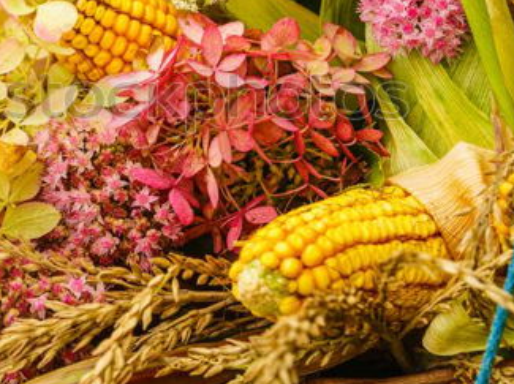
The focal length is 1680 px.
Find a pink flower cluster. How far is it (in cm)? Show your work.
Pixel: (249, 124)
Edge pixels: (135, 171), (381, 73)
Apparent size = √((381 − 135)² + (171 − 73)²) = 265 px
Actual size ≈ 10.6 cm
Distance from the camera = focal length × actual size ÷ apparent size = 1680 × 10.6 ÷ 265 = 67.2 cm
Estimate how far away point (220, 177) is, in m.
0.670
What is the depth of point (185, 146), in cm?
66.4
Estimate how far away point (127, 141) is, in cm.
67.4
